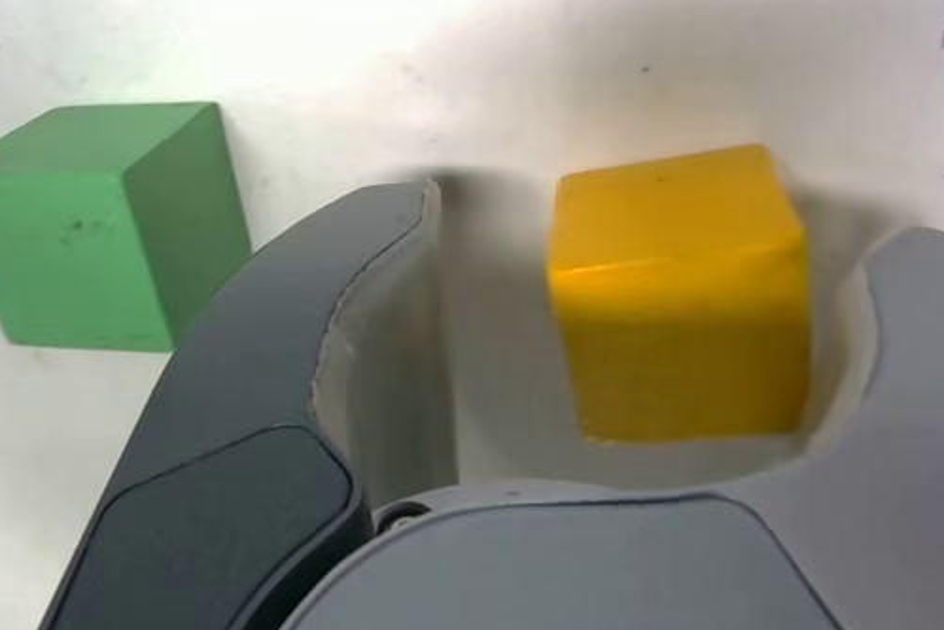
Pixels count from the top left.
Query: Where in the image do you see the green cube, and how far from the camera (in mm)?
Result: (80, 239), 137 millimeters
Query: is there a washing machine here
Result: no
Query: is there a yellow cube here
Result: yes
